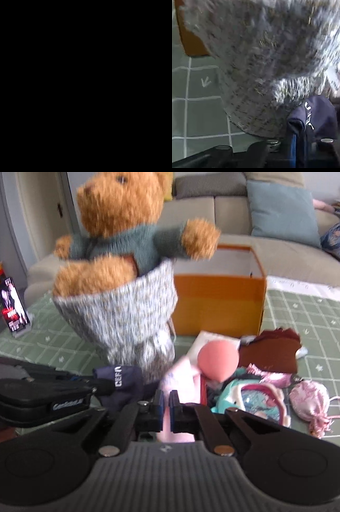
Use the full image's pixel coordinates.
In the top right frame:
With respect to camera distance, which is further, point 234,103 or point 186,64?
point 186,64

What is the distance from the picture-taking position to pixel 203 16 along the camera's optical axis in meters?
0.112

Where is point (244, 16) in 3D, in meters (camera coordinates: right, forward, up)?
(-0.006, 0.099, 0.030)

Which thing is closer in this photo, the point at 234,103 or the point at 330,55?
the point at 330,55

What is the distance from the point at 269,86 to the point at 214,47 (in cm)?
5.8

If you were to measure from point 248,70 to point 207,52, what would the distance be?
0.556ft

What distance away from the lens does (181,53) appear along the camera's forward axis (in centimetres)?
30.2

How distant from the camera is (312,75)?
0.141 metres

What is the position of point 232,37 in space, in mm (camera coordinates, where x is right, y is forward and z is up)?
(-12, 114, 24)

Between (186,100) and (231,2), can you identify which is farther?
(186,100)

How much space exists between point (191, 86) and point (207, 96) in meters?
0.027

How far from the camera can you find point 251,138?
221mm

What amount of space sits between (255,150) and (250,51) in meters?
0.052

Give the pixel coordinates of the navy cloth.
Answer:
[316,117]

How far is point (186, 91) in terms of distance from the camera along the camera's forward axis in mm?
260

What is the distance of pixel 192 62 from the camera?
0.955 ft

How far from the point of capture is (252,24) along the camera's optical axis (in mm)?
103

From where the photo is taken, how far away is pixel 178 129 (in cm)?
22.7
